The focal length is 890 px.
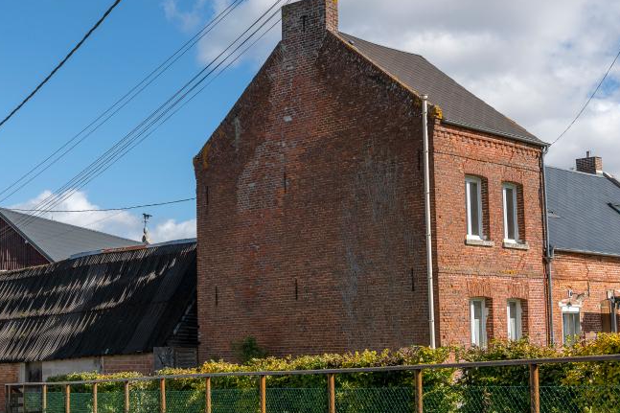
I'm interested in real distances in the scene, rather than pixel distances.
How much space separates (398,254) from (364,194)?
179cm

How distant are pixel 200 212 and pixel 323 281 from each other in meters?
5.28

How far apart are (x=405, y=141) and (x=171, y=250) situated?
12.0 metres

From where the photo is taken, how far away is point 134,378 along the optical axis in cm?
1819

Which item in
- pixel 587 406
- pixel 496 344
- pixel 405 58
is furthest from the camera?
pixel 405 58

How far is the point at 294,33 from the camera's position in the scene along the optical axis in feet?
76.5

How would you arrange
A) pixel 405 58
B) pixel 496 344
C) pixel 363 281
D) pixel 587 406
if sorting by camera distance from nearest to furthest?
pixel 587 406
pixel 496 344
pixel 363 281
pixel 405 58

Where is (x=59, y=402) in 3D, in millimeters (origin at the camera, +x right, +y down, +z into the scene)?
(-5896, 4631, 20956)

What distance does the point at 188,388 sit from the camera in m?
17.3

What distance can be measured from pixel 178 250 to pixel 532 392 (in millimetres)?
20409

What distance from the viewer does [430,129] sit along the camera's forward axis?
20.2m

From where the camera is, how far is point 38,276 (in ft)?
111

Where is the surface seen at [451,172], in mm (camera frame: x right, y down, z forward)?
(3284, -777, 20547)

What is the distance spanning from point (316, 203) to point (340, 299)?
8.33ft

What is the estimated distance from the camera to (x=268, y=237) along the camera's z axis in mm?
23512

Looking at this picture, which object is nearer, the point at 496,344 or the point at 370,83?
the point at 496,344

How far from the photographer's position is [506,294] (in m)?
21.4

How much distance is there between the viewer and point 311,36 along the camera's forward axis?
22.8m

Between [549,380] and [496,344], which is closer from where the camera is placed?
[549,380]

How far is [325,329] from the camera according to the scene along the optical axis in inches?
861

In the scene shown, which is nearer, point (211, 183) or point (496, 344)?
point (496, 344)

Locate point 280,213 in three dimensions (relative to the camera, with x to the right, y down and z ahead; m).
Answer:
(-0.78, 0.18, 23.27)

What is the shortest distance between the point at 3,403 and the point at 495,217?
18.5 m
